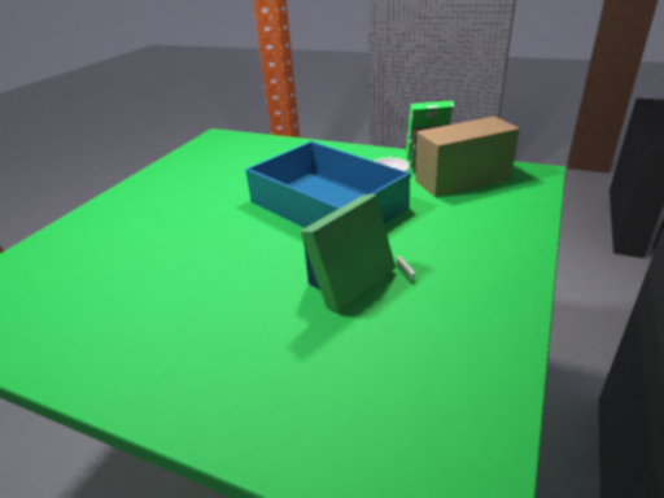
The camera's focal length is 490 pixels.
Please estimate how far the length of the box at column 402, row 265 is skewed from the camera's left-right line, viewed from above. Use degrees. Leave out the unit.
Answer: 69
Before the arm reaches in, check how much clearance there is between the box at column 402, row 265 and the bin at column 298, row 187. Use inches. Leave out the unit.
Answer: 3.7
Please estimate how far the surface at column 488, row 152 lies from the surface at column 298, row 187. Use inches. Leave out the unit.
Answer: 15.4
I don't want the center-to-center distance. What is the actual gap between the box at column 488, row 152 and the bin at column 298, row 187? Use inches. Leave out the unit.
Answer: 2.5
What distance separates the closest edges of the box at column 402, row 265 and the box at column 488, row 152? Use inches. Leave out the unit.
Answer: 9.3
